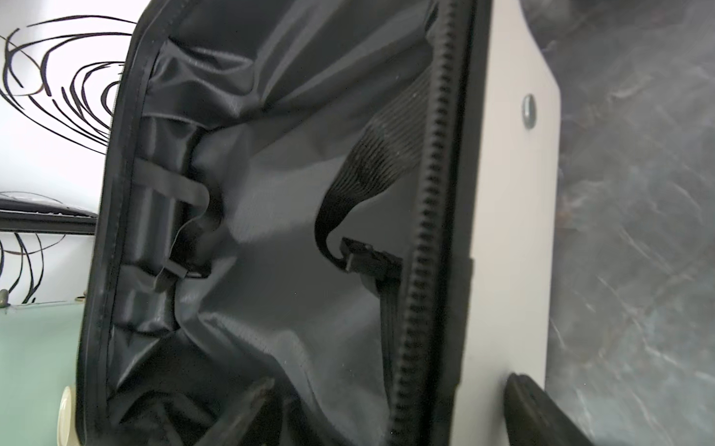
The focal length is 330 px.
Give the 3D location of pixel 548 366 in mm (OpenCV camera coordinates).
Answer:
(86, 60, 142)

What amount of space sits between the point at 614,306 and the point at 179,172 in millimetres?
317

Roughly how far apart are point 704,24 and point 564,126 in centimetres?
5.6

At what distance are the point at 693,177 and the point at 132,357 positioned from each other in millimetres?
370

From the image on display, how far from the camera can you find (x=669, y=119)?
0.375 feet

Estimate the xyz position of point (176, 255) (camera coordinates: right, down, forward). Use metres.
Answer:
(-0.154, 0.026, 0.305)

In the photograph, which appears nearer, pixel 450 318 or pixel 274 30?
pixel 450 318

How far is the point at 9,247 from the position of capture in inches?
27.45

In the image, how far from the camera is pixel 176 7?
211mm

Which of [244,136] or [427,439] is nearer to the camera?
[427,439]

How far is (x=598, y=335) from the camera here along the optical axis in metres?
0.13

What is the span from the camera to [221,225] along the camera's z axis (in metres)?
0.31

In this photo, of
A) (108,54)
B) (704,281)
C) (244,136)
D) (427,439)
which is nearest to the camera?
(427,439)

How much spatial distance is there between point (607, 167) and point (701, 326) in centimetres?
6.3

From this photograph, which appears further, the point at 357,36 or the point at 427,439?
the point at 357,36

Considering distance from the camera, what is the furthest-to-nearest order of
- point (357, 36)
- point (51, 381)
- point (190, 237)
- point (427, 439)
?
point (51, 381) > point (190, 237) > point (357, 36) > point (427, 439)

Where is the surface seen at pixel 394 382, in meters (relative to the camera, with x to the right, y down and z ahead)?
(0.009, 0.033, 0.073)

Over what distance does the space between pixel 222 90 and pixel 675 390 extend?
304 millimetres

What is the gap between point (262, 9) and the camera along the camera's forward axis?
7.90 inches

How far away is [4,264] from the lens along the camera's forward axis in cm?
69.0

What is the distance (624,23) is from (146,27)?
27.7 cm

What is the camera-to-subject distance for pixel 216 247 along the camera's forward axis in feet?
1.01

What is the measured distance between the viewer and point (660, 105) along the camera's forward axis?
11.7 cm
